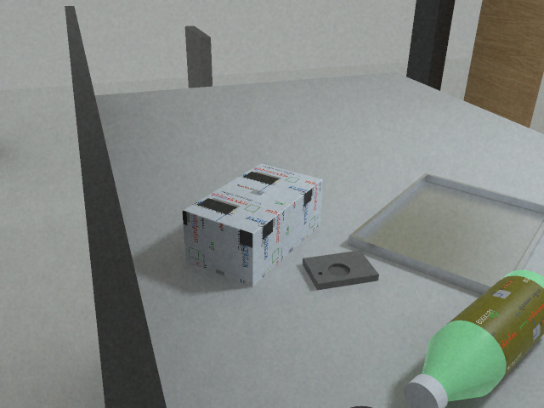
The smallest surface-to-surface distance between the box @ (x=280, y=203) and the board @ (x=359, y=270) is 2.5 cm.
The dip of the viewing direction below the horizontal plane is 27°.
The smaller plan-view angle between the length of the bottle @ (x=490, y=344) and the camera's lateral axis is 43°.
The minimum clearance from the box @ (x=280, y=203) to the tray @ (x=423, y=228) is 5.2 cm.
